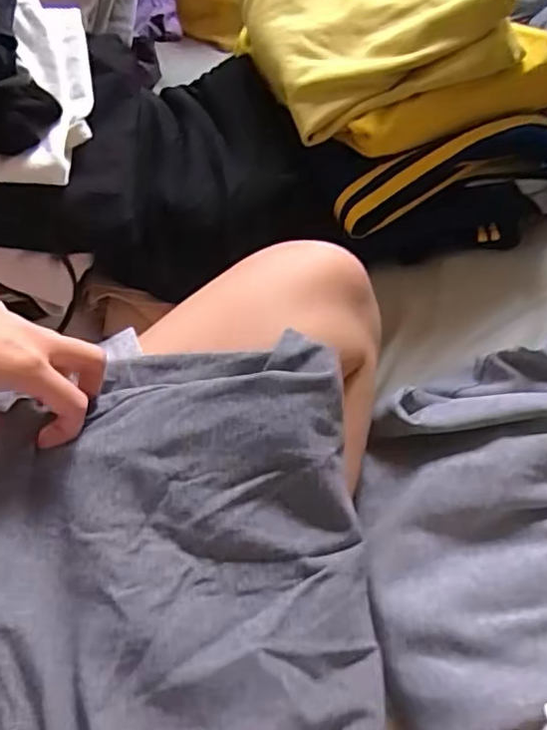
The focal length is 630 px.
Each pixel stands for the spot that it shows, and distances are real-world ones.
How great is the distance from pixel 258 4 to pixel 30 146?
0.264 m

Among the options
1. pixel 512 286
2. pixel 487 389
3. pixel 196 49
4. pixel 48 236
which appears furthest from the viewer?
pixel 196 49

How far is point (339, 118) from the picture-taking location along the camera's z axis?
0.480m

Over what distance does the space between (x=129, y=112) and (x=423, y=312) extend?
0.935ft

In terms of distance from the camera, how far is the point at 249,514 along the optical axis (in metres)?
0.342

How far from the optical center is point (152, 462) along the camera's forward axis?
1.121ft

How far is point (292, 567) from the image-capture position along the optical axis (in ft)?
1.120

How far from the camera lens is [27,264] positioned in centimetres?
42.1

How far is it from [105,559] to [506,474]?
0.270 m

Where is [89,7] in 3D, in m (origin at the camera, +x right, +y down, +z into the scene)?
(-0.157, -0.305, 0.519)

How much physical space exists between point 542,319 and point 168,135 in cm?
34.9

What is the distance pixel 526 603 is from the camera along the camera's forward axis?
40.7cm

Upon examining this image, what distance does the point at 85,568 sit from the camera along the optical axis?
33.0 cm

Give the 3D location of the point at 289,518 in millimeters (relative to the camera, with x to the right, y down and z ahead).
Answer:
(8, 82, 348)

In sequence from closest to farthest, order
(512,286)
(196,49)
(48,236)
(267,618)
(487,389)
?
(267,618) → (48,236) → (487,389) → (512,286) → (196,49)

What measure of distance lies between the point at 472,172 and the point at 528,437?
0.223 metres

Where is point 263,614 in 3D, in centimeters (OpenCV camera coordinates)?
(-0.5, 12.6, 33.0)

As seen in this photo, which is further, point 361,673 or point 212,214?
point 212,214

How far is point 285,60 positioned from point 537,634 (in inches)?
17.36

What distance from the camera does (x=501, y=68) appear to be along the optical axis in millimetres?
480

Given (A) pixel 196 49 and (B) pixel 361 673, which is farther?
(A) pixel 196 49

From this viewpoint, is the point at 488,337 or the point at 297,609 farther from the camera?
the point at 488,337

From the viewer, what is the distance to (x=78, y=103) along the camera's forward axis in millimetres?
432
